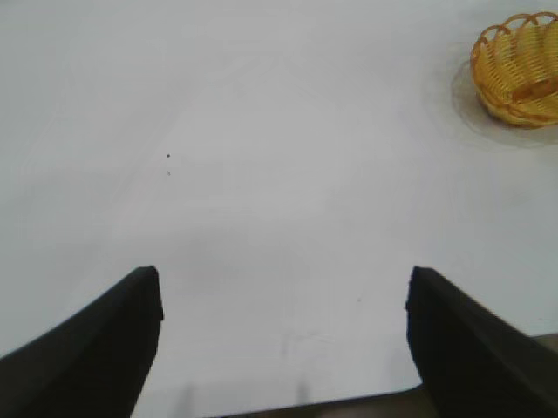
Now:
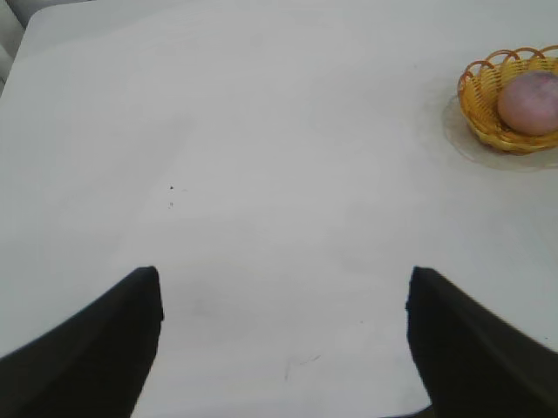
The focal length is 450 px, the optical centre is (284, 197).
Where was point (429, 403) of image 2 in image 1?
[420, 383]
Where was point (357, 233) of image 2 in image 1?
[359, 209]
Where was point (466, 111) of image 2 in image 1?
[478, 82]
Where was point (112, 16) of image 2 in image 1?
out of view
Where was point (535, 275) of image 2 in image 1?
[535, 256]
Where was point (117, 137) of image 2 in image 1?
[111, 99]
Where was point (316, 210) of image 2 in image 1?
[317, 183]
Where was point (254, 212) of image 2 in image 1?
[253, 184]
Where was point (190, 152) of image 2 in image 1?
[188, 118]
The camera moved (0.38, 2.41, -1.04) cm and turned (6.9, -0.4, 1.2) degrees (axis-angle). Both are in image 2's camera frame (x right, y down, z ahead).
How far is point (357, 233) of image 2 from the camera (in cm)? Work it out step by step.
Same point in image 1: (359, 209)
Lens distortion: small
Corrected for the turn = (359, 209) rotated by (-6.9, 0.4, -1.2) degrees = (364, 262)
Shift in y = 262 − 233 = 29 px
Pixels from centre = 262 − 197 = 65 px
Depth = (focal length × move down − pixels from centre × move ahead) ÷ shift = (450 × 2.41 − 65 × (-1.04)) ÷ 29 = (1084.5 − (-67.6)) ÷ 29 = 1152.1 ÷ 29 = 39.7 cm
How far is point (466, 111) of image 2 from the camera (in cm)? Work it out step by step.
Same point in image 1: (478, 82)
Lens distortion: small
Corrected for the turn = (478, 82) rotated by (-6.9, 0.4, -1.2) degrees = (475, 134)
Shift in y = 134 − 111 = 23 px
Pixels from centre = 134 − 197 = -63 px
Depth = (focal length × move down − pixels from centre × move ahead) ÷ shift = (450 × 2.41 − (-63) × (-1.04)) ÷ 23 = (1084.5 − 65.52) ÷ 23 = 1018.98 ÷ 23 = 44.3 cm
